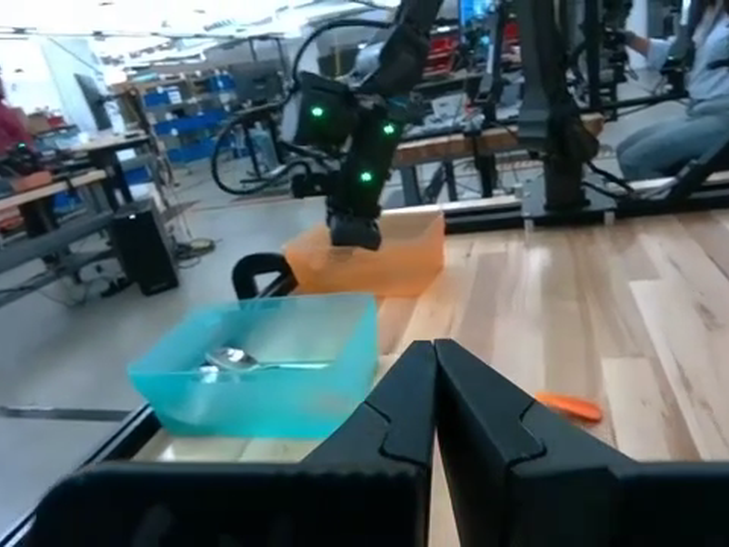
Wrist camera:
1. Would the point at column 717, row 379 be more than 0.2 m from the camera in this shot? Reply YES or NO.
YES
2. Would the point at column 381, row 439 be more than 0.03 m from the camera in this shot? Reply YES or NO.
YES
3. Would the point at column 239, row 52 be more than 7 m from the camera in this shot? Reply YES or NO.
NO
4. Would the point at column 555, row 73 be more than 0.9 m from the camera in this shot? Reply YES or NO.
NO
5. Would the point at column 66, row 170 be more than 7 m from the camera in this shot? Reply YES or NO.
NO
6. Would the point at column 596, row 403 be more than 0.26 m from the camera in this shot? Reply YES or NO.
YES
